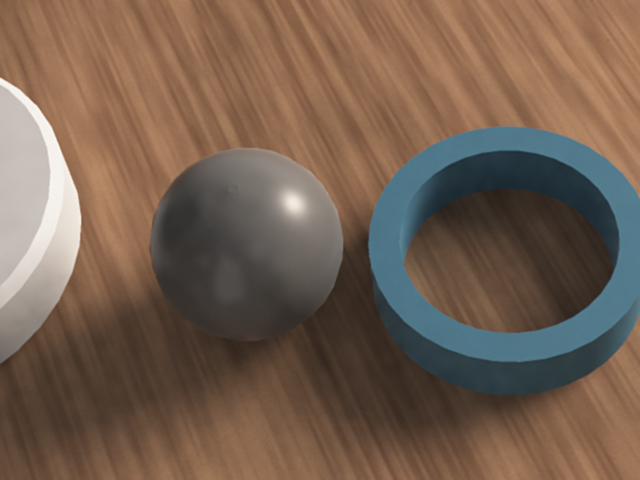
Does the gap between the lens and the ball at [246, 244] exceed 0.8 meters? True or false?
false
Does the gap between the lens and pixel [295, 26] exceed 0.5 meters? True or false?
true
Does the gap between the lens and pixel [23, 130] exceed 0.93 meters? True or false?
false
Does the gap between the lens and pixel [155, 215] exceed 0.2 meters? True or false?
true
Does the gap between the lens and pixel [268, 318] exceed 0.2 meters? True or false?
true
